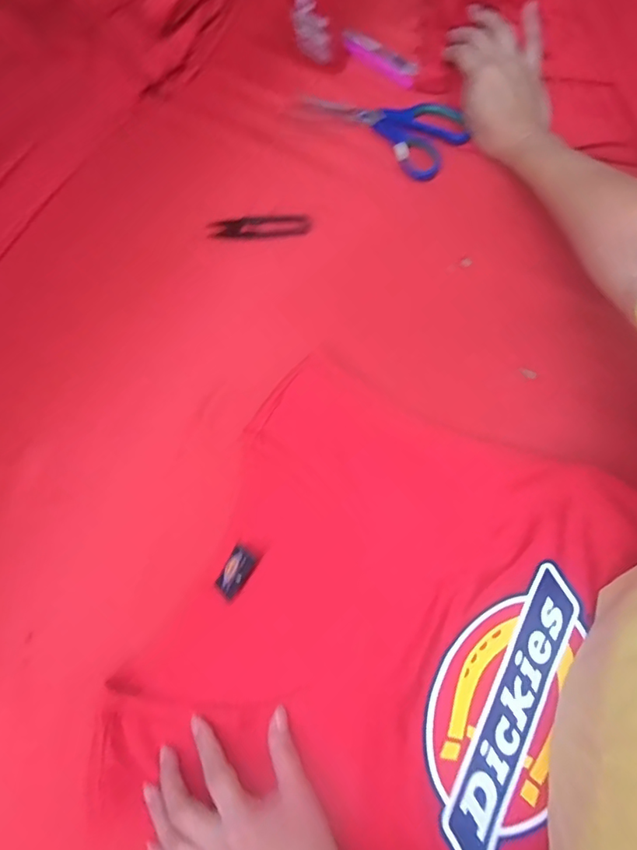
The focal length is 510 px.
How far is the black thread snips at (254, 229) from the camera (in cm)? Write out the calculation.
Opposite edges: (209, 229), (312, 225)
Physical size across the view ≈ 10.3 cm
Size in the image = √((312 - 209)² + (229 - 225)²) = 103 px
Depth = focal length × physical size / size in the image = 510 × 10.3 / 103 = 51.0 cm
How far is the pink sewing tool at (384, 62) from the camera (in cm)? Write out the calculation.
Opposite edges: (342, 34), (416, 76)
Physical size across the view ≈ 9.1 cm
Size in the image = √((416 - 342)² + (76 - 34)²) = 85 px
Depth = focal length × physical size / size in the image = 510 × 9.1 / 85 = 54.6 cm
